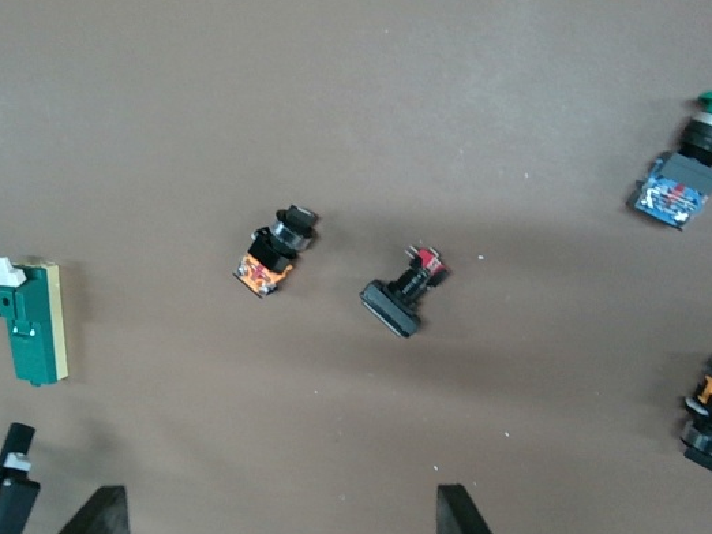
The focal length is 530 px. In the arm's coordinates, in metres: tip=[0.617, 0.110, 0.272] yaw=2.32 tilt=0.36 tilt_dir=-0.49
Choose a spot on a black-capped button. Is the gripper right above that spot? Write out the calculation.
Black-capped button: at (400, 297)
Going straight down, the gripper lands at: (415, 312)
Error right in the image ≈ -0.012 m
Error up in the image ≈ 0.012 m
Image right, in the arm's axes = (cos(yaw), sin(yaw)) = (cos(2.32), sin(2.32)) = (-0.681, 0.732)
Image up, in the arm's axes = (-sin(yaw), cos(yaw)) = (-0.732, -0.681)
Move = error right × image right + error up × image up = -0.012 × (-0.681, 0.732) + 0.012 × (-0.732, -0.681) = (-0.001, -0.017) m
Goal = tip + move = (0.617, 0.110) + (-0.001, -0.017) = (0.616, 0.093) m
Distance to move = √((-0.001)² + (-0.017)²) = 0.017 m
Lined up (within 0.02 m)? 0.017 < 0.02, so yes
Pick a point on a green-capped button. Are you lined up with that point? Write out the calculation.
Green-capped button: at (688, 167)
Going straight down, the gripper lands at: (415, 312)
Error right in the image ≈ 0.167 m
Error up in the image ≈ 0.105 m
Image right, in the arm's axes = (cos(yaw), sin(yaw)) = (cos(2.32), sin(2.32)) = (-0.681, 0.732)
Image up, in the arm's axes = (-sin(yaw), cos(yaw)) = (-0.732, -0.681)
Move = error right × image right + error up × image up = 0.167 × (-0.681, 0.732) + 0.105 × (-0.732, -0.681) = (-0.191, 0.051) m
Goal = tip + move = (0.617, 0.110) + (-0.191, 0.051) = (0.426, 0.161) m
Distance to move = √((-0.191)² + 0.051²) = 0.198 m
Lined up (within 0.02 m)? 0.198 ≥ 0.02, so no
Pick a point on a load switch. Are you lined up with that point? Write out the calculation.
Load switch: at (32, 322)
Going straight down, the gripper lands at: (415, 312)
Error right in the image ≈ -0.367 m
Error up in the image ≈ -0.029 m
Image right, in the arm's axes = (cos(yaw), sin(yaw)) = (cos(2.32), sin(2.32)) = (-0.681, 0.732)
Image up, in the arm's axes = (-sin(yaw), cos(yaw)) = (-0.732, -0.681)
Move = error right × image right + error up × image up = -0.367 × (-0.681, 0.732) + (-0.029) × (-0.732, -0.681) = (0.271, -0.249) m
Goal = tip + move = (0.617, 0.110) + (0.271, -0.249) = (0.888, -0.139) m
Distance to move = √(0.271² + (-0.249)²) = 0.368 m
Lined up (within 0.02 m)? 0.368 ≥ 0.02, so no
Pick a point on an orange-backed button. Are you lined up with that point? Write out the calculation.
Orange-backed button: at (273, 247)
Going straight down, the gripper lands at: (415, 312)
Error right in the image ≈ -0.114 m
Error up in the image ≈ 0.048 m
Image right, in the arm's axes = (cos(yaw), sin(yaw)) = (cos(2.32), sin(2.32)) = (-0.681, 0.732)
Image up, in the arm's axes = (-sin(yaw), cos(yaw)) = (-0.732, -0.681)
Move = error right × image right + error up × image up = -0.114 × (-0.681, 0.732) + 0.048 × (-0.732, -0.681) = (0.042, -0.116) m
Goal = tip + move = (0.617, 0.110) + (0.042, -0.116) = (0.659, -0.006) m
Distance to move = √(0.042² + (-0.116)²) = 0.123 m
Lined up (within 0.02 m)? 0.123 ≥ 0.02, so no
